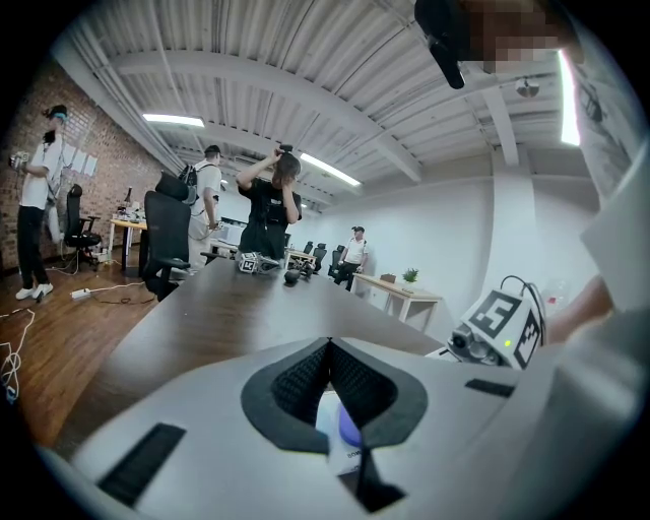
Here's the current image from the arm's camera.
(1) Find the distance between the point at (251, 226) and the point at (222, 168). Give it in feet. A rough figure will do. Reply in plain English.
Solution: Around 14 ft, point to point.
(2) what's the real distance the point at (203, 316) to the point at (328, 253)
Give it in feet. A rough figure will do. Reply in plain English.
Solution: About 15 ft apart.
(3) What's the depth to the point at (264, 149)? Give it in feet. A rough figure will do. Reply in plain English.
Solution: 9 ft.
(4) What's the z-distance of the point at (203, 316) from the camera? Give it in feet. A rough figure will do. Reply in plain English.
Solution: Somewhere near 1 ft.
(5) Please report the distance between the lens and the point at (458, 179). Give it in feet. A rough figure will do. Reply in plain English.
Solution: Depth: 6 ft.
(6) Give me the depth of the point at (302, 271). Give it in feet. A rough figure will do. Reply in plain English.
Solution: About 3 ft.
